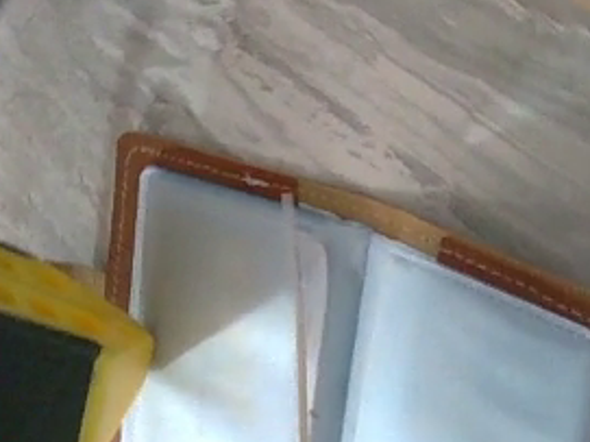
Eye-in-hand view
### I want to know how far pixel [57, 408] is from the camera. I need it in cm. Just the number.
17.8

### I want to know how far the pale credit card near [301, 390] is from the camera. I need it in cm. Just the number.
18.0

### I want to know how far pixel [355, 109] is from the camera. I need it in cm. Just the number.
18.4

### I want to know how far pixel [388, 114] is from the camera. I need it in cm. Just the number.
17.9

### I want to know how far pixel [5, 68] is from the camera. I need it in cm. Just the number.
25.6

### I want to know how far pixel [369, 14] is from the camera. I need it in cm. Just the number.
17.9

